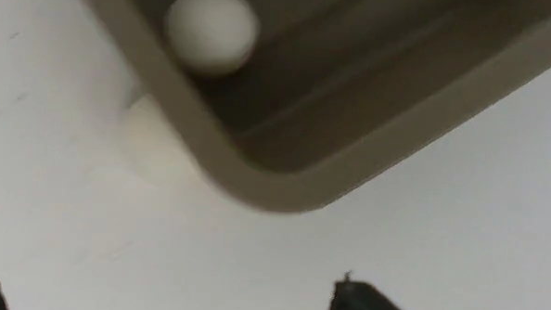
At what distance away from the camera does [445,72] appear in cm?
33.4

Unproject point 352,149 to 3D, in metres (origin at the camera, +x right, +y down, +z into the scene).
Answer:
(0.026, -0.002, 0.299)

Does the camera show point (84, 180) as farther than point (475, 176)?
No

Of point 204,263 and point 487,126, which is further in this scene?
point 487,126

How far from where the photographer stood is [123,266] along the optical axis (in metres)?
0.362

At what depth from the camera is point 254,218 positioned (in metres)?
0.379

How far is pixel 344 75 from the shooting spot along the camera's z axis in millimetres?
398

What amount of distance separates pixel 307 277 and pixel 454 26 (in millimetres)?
137

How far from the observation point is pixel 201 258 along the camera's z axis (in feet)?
1.216

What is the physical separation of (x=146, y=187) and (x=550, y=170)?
18.9 centimetres

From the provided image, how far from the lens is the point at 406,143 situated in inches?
11.90

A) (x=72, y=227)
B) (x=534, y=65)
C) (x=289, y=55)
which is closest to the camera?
(x=534, y=65)

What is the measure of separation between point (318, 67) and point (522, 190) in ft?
0.361

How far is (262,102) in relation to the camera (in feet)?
1.270

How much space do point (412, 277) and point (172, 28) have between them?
155 millimetres

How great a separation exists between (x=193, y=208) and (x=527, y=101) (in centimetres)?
16.8

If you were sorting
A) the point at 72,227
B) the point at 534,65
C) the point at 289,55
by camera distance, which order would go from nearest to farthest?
the point at 534,65 → the point at 72,227 → the point at 289,55

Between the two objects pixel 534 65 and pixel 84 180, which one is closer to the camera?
pixel 534 65

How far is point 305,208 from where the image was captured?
0.291m

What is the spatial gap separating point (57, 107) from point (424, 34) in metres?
0.176

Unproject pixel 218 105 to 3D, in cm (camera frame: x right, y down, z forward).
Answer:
(-2.6, -2.3, 38.2)

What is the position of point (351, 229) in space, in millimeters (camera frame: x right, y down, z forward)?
(34, 34, 388)

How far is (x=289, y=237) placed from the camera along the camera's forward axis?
1.250 ft
